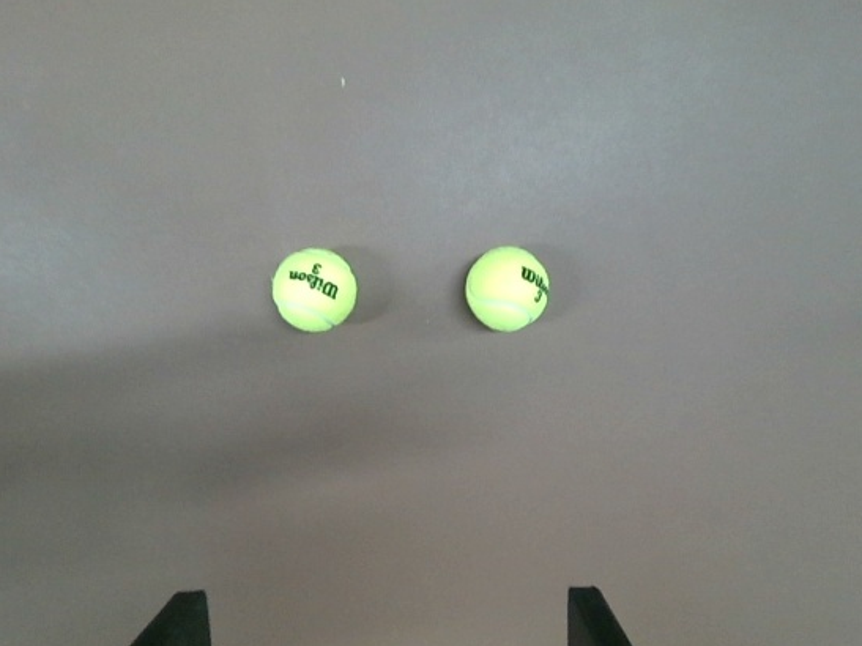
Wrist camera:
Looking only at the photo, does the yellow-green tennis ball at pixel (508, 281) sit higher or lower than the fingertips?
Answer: The yellow-green tennis ball at pixel (508, 281) is higher in the photo.
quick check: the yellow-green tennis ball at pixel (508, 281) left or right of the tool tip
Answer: Going by the photo, right.
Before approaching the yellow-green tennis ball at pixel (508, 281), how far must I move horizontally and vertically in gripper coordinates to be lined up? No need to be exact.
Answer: It's 8 centimetres to the right and 10 centimetres up in the gripper's frame.
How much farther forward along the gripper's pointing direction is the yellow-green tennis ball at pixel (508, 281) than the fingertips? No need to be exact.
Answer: 33 centimetres more.
